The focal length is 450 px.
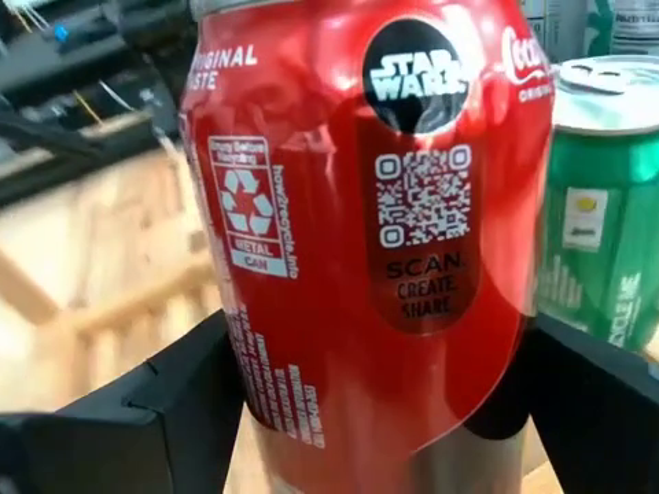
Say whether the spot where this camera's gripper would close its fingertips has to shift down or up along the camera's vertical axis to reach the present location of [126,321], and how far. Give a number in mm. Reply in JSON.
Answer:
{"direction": "down", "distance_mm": 35}

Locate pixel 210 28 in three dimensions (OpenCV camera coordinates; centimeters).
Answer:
(-1.8, -3.4, 6.9)

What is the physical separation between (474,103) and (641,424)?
0.053 meters

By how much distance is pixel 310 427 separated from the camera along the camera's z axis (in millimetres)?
79

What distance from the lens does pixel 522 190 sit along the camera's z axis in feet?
0.228

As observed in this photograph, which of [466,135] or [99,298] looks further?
[99,298]

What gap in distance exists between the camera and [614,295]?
16.5 centimetres

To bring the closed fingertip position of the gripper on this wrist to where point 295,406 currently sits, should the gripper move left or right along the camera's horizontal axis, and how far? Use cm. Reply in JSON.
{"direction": "left", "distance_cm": 2.1}

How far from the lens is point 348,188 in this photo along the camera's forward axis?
6.2 cm

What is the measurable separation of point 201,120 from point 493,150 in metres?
0.044

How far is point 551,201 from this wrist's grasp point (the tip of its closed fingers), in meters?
0.083

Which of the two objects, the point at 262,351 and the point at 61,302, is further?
the point at 61,302

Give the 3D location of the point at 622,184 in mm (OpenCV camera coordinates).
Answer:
(92, -20, 135)

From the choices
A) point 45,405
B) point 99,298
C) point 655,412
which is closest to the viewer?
point 655,412

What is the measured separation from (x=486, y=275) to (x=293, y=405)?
4.0 centimetres

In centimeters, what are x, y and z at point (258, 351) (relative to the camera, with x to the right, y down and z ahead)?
(-1.2, 1.8, 7.8)

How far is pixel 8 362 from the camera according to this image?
0.331 metres

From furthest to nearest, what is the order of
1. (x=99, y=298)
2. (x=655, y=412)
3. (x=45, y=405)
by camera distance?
(x=99, y=298) → (x=45, y=405) → (x=655, y=412)

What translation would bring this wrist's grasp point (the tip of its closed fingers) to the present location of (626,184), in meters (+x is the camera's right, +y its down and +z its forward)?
(0.078, -0.038, 0.026)

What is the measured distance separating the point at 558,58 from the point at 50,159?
0.600m

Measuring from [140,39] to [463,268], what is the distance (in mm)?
520

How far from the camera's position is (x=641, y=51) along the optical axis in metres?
0.160

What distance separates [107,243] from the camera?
42.1 cm

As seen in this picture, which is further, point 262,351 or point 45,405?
point 45,405

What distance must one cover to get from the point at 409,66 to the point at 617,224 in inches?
4.75

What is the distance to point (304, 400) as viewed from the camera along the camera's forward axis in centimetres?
7.7

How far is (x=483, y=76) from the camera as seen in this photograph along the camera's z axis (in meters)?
0.062
